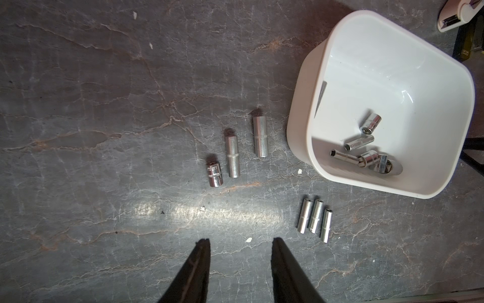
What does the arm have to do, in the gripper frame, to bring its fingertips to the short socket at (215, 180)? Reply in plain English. The fingertips will meet the short socket at (215, 180) after a gripper-frame move of 0.029 m left, 0.033 m down and 0.103 m forward.
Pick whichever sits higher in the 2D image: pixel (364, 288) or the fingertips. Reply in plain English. In the 2D image, the fingertips appear higher than pixel (364, 288).
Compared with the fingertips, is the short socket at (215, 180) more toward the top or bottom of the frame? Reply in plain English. The short socket at (215, 180) is nearer the top of the frame than the fingertips.
